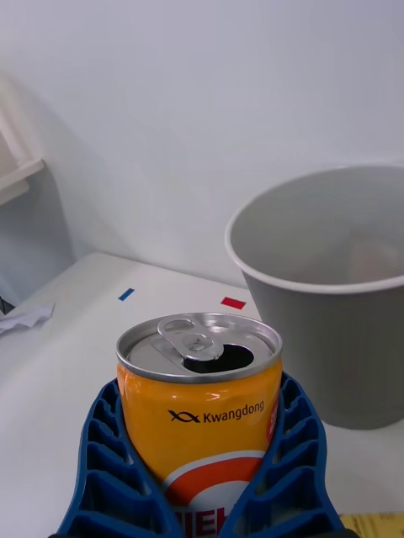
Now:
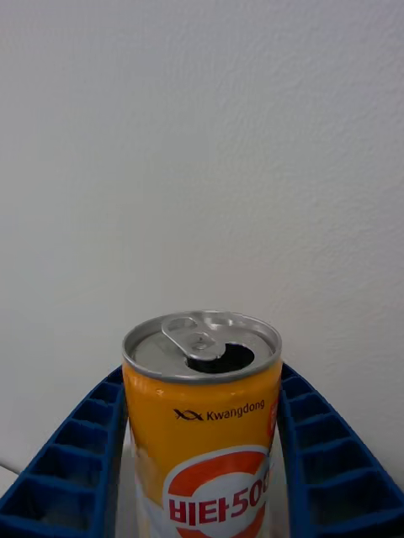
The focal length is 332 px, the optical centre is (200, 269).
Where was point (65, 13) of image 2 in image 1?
out of view
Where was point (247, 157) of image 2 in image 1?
out of view
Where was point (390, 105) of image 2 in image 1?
out of view
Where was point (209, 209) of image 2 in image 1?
out of view
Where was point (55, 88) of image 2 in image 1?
out of view
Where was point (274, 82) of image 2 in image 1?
out of view
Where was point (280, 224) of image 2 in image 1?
out of view
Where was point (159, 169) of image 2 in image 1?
out of view
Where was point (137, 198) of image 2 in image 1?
out of view
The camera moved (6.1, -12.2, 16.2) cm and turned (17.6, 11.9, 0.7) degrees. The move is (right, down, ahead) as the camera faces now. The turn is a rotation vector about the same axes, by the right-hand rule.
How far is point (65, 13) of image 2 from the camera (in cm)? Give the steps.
In image 1: out of view, so can't triangulate
Estimated depth ≈ 23.9 cm
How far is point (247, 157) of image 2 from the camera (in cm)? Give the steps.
In image 1: out of view, so can't triangulate
Estimated depth ≈ 22.6 cm
